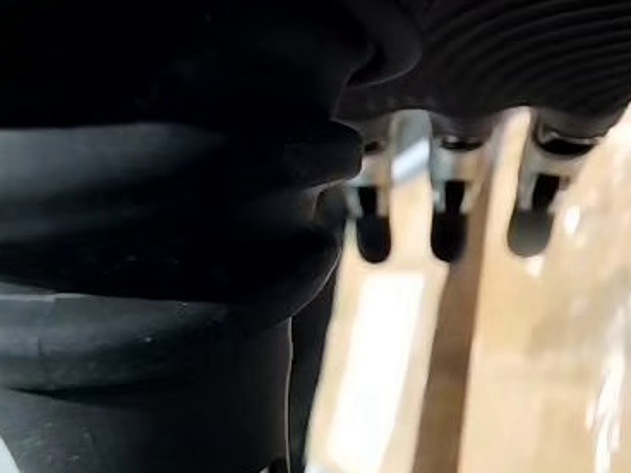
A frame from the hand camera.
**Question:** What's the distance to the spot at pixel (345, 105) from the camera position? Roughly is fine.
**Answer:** 9cm

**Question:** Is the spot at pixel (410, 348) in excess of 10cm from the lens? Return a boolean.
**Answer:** true

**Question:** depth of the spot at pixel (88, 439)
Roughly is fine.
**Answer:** 6cm

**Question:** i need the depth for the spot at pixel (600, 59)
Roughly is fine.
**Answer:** 8cm

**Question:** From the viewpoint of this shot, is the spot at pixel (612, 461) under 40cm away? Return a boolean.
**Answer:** true

